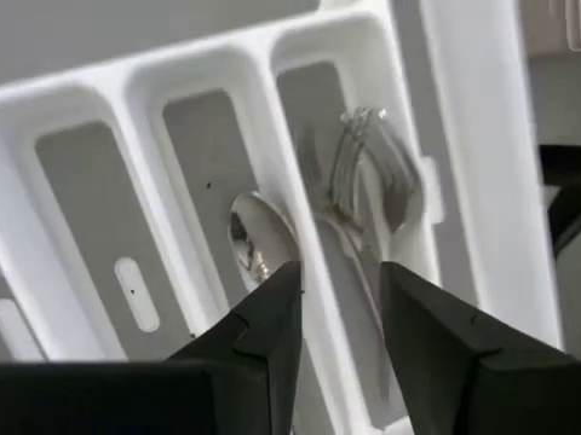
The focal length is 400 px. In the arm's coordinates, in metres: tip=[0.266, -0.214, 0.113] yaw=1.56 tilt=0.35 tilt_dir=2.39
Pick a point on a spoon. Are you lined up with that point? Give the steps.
Spoon: pixel (254, 236)
Spot straight below the gripper: (281, 236)
Error right in the image ≈ -0.012 m
Error up in the image ≈ 0.000 m
Image right, in the arm's axes = (cos(yaw), sin(yaw)) = (cos(1.56), sin(1.56)) = (0.011, 1.000)
Image up, in the arm's axes = (-sin(yaw), cos(yaw)) = (-1.000, 0.011)
Move = error right × image right + error up × image up = -0.012 × (0.011, 1.000) + 0.000 × (-1.000, 0.011) = (0.000, -0.012) m
Goal = tip + move = (0.266, -0.214) + (0.000, -0.012) = (0.266, -0.226) m
Length of the move = √(0.000² + (-0.012)²) = 0.012 m
Lined up (within 0.02 m)? 0.012 < 0.02, so yes
